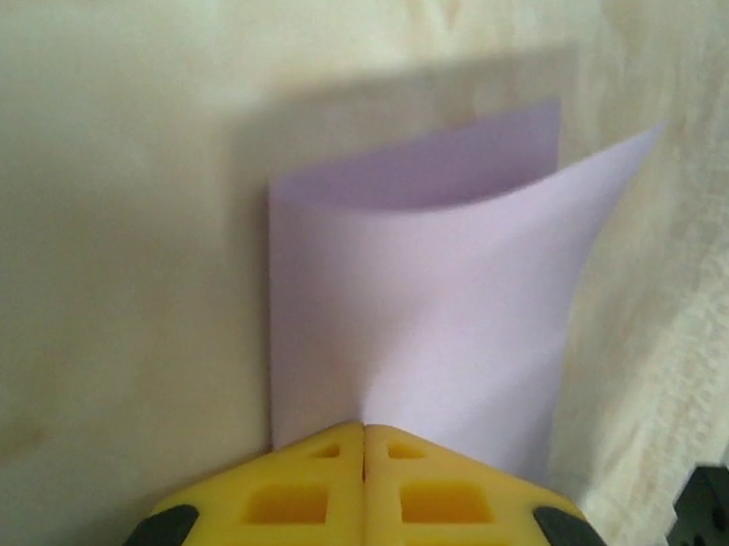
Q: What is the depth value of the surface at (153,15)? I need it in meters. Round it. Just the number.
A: 0.06
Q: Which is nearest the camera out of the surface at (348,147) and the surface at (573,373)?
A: surface at (348,147)
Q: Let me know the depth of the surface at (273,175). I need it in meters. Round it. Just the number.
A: 0.07
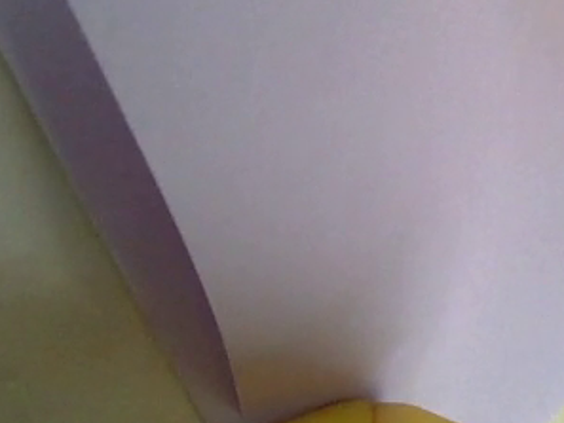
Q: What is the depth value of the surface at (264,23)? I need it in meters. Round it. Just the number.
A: 0.07
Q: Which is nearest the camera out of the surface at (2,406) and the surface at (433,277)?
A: surface at (2,406)
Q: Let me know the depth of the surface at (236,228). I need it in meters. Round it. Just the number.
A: 0.08
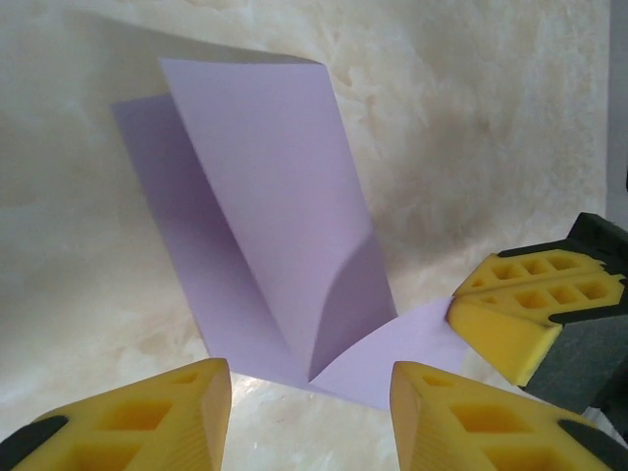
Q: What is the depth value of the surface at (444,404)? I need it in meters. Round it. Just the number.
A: 0.07
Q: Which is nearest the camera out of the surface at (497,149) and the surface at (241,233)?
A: surface at (241,233)
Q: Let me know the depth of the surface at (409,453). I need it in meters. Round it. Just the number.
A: 0.08
